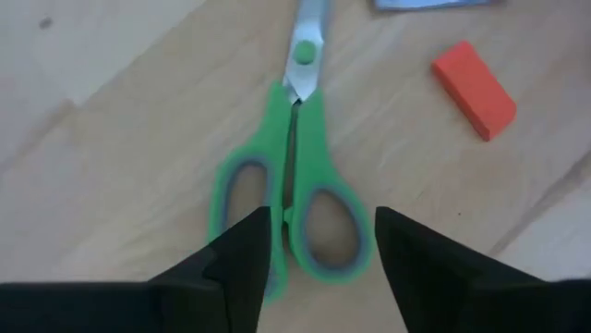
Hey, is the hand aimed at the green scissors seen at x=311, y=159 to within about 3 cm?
Yep
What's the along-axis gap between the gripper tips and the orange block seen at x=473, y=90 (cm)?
About 5.4 cm
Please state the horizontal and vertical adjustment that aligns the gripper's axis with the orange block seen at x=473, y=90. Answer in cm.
Right 7.6 cm, then up 4.2 cm
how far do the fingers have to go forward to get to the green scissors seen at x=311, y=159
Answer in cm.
About 3.1 cm
